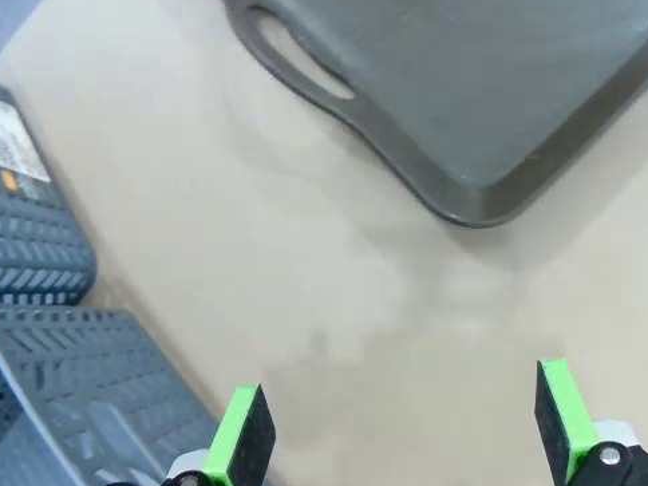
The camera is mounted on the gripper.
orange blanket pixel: Not in this picture.
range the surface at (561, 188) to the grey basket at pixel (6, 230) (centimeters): 29.1
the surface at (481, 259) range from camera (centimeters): 24.1
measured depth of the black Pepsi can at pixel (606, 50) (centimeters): Black Pepsi can not visible.
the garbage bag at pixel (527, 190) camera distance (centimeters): Not visible.
